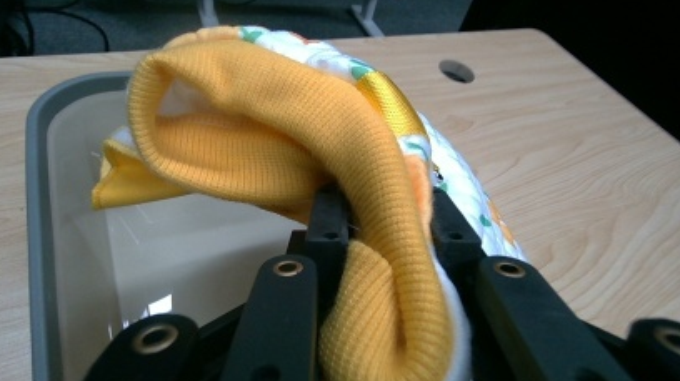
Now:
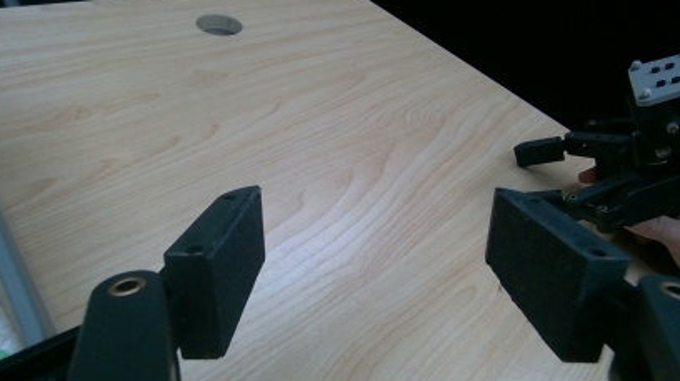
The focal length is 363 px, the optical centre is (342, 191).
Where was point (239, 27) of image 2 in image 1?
[471, 75]
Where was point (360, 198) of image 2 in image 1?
[597, 261]
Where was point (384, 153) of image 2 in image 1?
[610, 222]
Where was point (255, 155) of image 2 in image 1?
[509, 204]
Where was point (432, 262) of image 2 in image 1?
hidden
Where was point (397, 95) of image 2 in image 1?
[613, 165]
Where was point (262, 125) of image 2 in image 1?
[509, 176]
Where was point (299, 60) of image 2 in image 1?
[525, 116]
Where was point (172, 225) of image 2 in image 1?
hidden
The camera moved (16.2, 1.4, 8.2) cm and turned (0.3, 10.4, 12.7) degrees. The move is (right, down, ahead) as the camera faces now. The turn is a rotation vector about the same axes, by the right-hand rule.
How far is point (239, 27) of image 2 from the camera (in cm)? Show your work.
In image 1: (471, 75)
Lens distortion: small
Without the rotation = (471, 75) rotated by (-0.3, -10.4, -12.7) degrees = (374, 64)
Shift in x = 374 - 239 = 135 px
Pixels from centre = 374 - 342 = 32 px
Depth = (focal length * move right - pixels from centre * move ahead) / shift = (363 * 16.2 - 32 * 8.2) / 135 = (5880.6 - 262.4) / 135 = 5618.2 / 135 = 41.6 cm
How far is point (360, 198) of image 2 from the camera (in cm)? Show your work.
In image 1: (597, 261)
Lens distortion: small
Without the rotation = (597, 261) rotated by (-0.3, -10.4, -12.7) degrees = (517, 211)
Shift in x = 517 - 360 = 157 px
Pixels from centre = 517 - 342 = 175 px
Depth = (focal length * move right - pixels from centre * move ahead) / shift = (363 * 16.2 - 175 * 8.2) / 157 = (5880.6 - 1435) / 157 = 4445.6 / 157 = 28.3 cm
